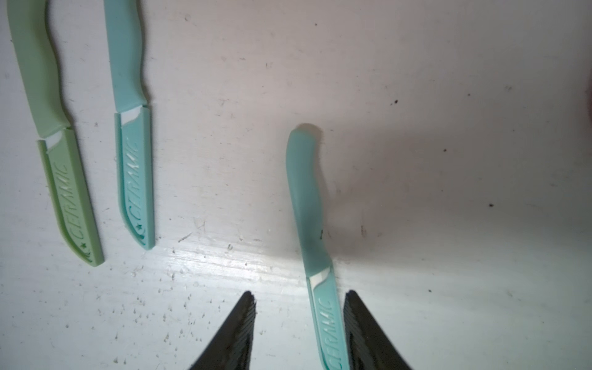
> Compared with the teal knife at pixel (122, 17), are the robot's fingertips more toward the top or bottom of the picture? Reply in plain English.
The robot's fingertips are closer to the bottom edge than the teal knife at pixel (122, 17).
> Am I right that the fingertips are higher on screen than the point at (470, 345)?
Yes.
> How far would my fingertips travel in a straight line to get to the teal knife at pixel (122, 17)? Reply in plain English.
18.4 cm in a straight line.
